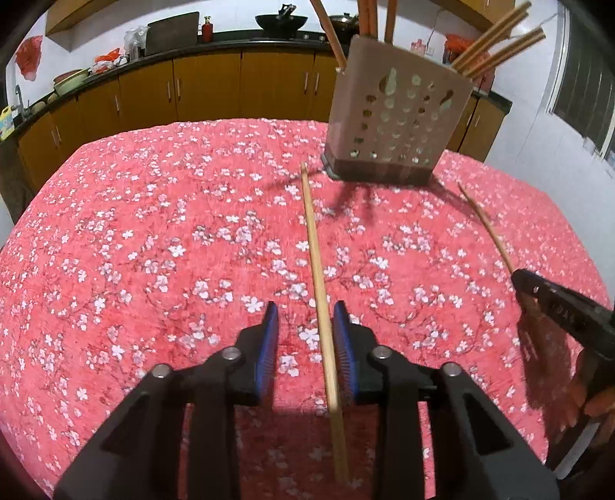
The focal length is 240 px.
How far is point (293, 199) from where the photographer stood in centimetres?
20.1

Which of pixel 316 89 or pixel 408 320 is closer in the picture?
pixel 408 320

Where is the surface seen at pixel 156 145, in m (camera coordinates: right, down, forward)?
(-0.204, -0.143, 0.250)

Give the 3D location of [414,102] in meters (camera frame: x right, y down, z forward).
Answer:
(0.097, -0.134, 0.165)

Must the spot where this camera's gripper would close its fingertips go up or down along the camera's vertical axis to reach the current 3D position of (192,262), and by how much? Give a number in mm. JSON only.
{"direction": "up", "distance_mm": 27}

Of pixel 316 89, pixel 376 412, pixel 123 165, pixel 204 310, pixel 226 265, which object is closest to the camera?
pixel 376 412

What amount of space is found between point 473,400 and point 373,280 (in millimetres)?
113

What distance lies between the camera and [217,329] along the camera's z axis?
121 mm

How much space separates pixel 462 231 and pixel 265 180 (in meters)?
0.206

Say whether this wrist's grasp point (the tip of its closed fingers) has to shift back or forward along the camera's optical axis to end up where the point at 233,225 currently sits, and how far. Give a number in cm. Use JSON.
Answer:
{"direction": "forward", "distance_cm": 4.2}

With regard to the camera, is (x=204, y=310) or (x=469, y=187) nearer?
(x=204, y=310)

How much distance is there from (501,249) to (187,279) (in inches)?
12.02

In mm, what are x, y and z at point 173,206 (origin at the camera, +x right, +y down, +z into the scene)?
(-116, -39, 180)

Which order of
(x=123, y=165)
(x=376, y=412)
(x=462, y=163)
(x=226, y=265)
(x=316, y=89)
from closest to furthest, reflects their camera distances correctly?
(x=376, y=412), (x=226, y=265), (x=123, y=165), (x=462, y=163), (x=316, y=89)

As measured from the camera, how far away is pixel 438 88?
152mm

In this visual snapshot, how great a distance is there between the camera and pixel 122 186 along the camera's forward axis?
0.635ft

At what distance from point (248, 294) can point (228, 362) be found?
71mm

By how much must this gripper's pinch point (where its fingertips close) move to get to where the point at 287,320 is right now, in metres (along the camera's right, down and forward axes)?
(-0.011, 0.005, 0.001)

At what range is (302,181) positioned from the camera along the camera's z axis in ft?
0.718

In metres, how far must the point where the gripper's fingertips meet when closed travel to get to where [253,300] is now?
0.032

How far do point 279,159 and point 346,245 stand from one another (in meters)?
0.133

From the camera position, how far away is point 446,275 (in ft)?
0.543

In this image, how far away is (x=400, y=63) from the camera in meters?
0.133

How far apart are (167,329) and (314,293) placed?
0.305 feet

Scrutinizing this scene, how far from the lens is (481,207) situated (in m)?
0.249

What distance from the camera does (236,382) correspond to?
6.2 cm

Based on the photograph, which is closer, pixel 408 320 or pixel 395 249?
pixel 408 320
